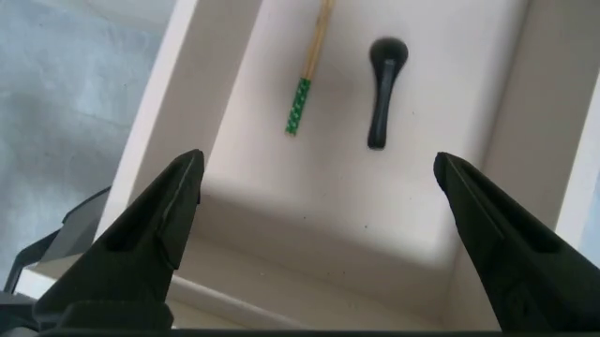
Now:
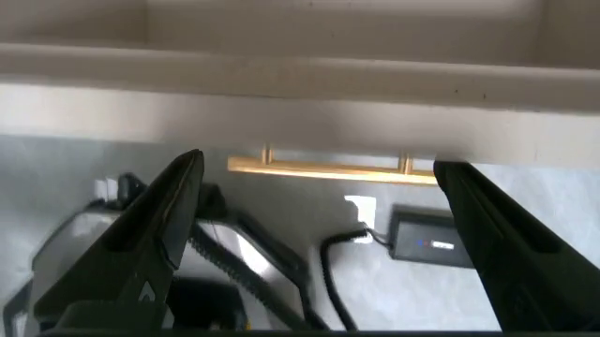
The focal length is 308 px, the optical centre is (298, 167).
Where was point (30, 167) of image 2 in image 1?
[65, 183]
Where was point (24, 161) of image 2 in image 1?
[63, 177]
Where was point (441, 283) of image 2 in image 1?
out of view
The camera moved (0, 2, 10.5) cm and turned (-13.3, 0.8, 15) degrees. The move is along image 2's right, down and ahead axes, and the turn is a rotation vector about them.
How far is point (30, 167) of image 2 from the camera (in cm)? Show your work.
Same point in image 1: (65, 183)
Lens distortion: small
With the camera's turn undone = (65, 183) rotated by (13.3, -0.8, -15) degrees = (63, 173)
Shift in x = 63 − 30 = 33 px
Pixels from centre = 63 − 298 = -235 px
Depth = (focal length × move right − pixels from centre × move ahead) / shift = (308 × 0 − (-235) × 10.5) / 33 = (0 − (-2467.5)) / 33 = 2467.5 / 33 = 74.8 cm
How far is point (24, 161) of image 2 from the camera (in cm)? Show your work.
Same point in image 1: (63, 177)
Lens distortion: small
With the camera's turn undone = (63, 177) rotated by (13.3, -0.8, -15) degrees = (58, 168)
Shift in x = 58 − 24 = 34 px
Pixels from centre = 58 − 298 = -240 px
Depth = (focal length × move right − pixels from centre × move ahead) / shift = (308 × 0 − (-240) × 10.5) / 34 = (0 − (-2520)) / 34 = 2520 / 34 = 74.1 cm
